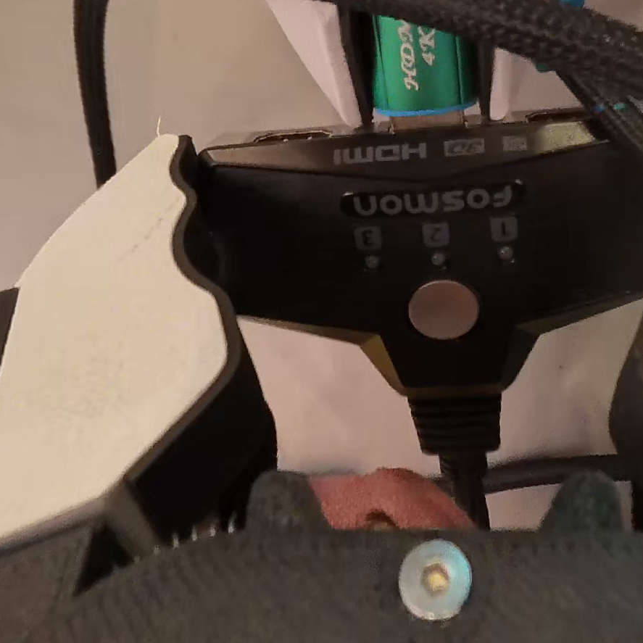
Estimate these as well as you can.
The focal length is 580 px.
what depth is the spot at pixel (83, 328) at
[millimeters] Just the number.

87

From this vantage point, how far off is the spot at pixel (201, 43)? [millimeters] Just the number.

252

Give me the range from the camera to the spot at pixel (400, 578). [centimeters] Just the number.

5.6

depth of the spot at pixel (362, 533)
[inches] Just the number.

2.3

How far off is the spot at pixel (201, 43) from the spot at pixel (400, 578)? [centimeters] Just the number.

25.2

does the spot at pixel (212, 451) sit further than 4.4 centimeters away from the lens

Yes.

